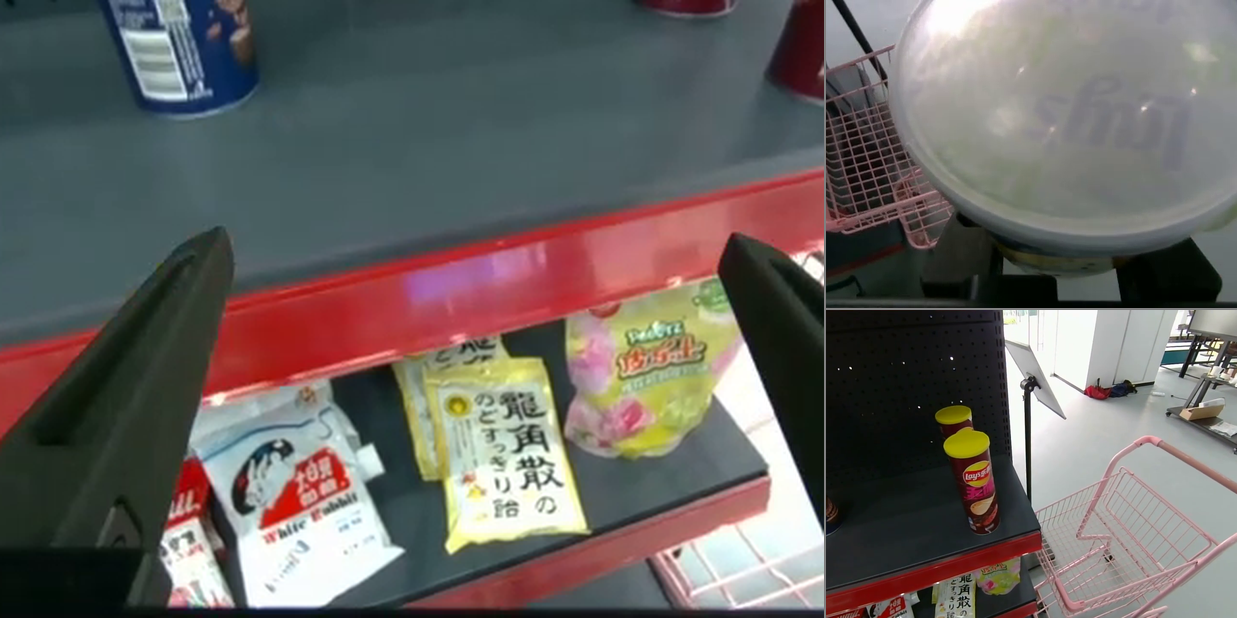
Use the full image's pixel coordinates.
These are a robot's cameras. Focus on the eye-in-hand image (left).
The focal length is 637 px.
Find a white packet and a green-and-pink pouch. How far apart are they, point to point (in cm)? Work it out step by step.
White packet: at (290, 494), depth ≈ 57.1 cm
Green-and-pink pouch: at (647, 373), depth ≈ 57.8 cm
Gap in the image plane ≈ 34.0 cm
Depth gap = 57.8 - 57.1 = 0.7 cm
Distance = √(gap in the image plane² + depth gap²) = √(34.0² + 0.7²) = 34.0 cm
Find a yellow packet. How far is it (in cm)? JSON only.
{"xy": [496, 449], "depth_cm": 61.6}
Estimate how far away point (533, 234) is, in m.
0.254
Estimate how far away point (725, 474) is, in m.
0.629
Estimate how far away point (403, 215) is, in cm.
25.9
